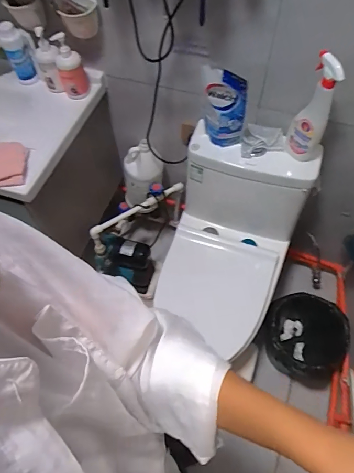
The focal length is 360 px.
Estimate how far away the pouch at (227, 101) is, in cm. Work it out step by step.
Endpoints: (223, 69), (226, 147)
Actual span: about 21.4 cm
Span in pixels = sqrt((226 - 223)^2 + (147 - 69)^2) = 78 px
Distance = focal length * actual span / span in pixels = 360 * 21.4 / 78 = 98.8 cm
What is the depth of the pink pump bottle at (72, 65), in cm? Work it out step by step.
Endpoints: (58, 32), (81, 98)
Actual span: about 20.8 cm
Span in pixels = sqrt((81 - 58)^2 + (98 - 32)^2) = 70 px
Distance = focal length * actual span / span in pixels = 360 * 20.8 / 70 = 107.0 cm
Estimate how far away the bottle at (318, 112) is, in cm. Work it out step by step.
Endpoints: (335, 56), (295, 158)
Actual span: about 28.3 cm
Span in pixels = sqrt((335 - 295)^2 + (158 - 56)^2) = 110 px
Distance = focal length * actual span / span in pixels = 360 * 28.3 / 110 = 92.6 cm
